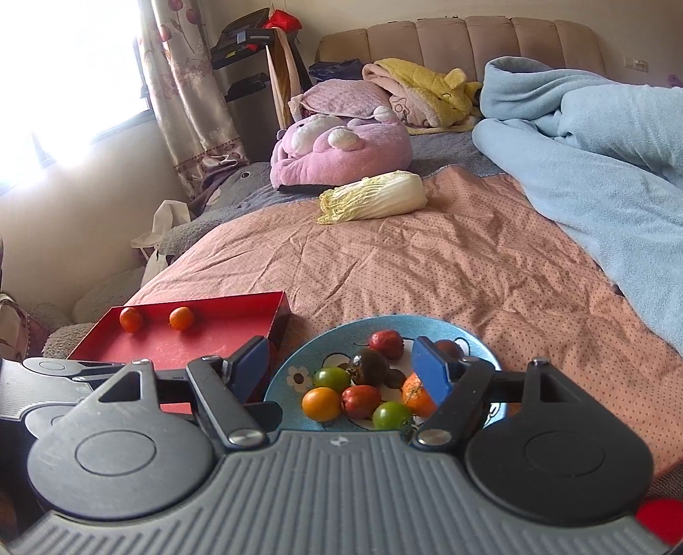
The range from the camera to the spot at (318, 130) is thirty inches.
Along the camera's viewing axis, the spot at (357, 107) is forty-seven inches out.
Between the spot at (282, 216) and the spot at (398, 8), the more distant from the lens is the spot at (398, 8).
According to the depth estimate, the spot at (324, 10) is sixty-two inches from the camera.
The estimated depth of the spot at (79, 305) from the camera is thirty-six inches.
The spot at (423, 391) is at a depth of nine inches.
